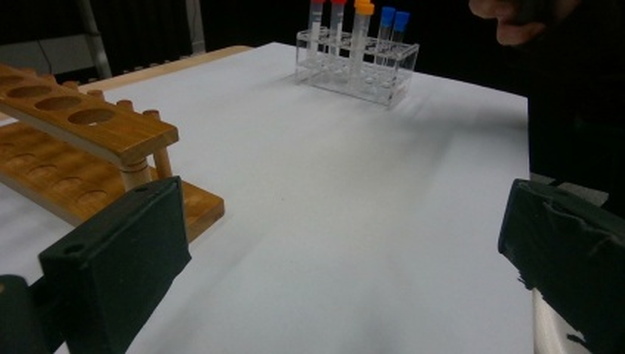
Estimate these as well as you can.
- real distance the surface at (407, 162) to the surface at (417, 314): 172mm.
- distance to the surface at (407, 162) minus distance to the surface at (417, 314): 139mm.
- the surface at (305, 123) depth value: 382mm.
